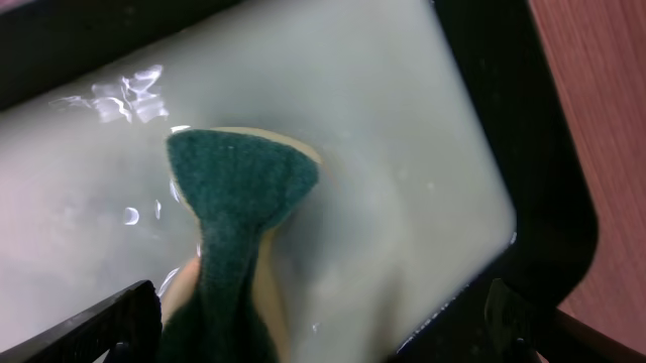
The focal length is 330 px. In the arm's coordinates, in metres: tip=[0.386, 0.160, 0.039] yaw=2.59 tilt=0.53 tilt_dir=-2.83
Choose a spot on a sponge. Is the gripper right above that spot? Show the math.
Sponge: pixel (245, 175)
Where the gripper would land: (280, 254)
Offset right in the image ≈ -0.020 m
Offset up in the image ≈ 0.036 m
Image right, in the arm's axes = (cos(yaw), sin(yaw)) = (cos(2.59), sin(2.59)) = (-0.852, 0.524)
Image up, in the arm's axes = (-sin(yaw), cos(yaw)) = (-0.524, -0.852)
Move = offset right × image right + offset up × image up = -0.020 × (-0.852, 0.524) + 0.036 × (-0.524, -0.852) = (-0.002, -0.041) m
New position = tip + move = (0.386, 0.160) + (-0.002, -0.041) = (0.384, 0.119) m
Distance to move = √((-0.002)² + (-0.041)²) = 0.041 m
Lined up (within 0.02 m)? 0.041 ≥ 0.02, so no
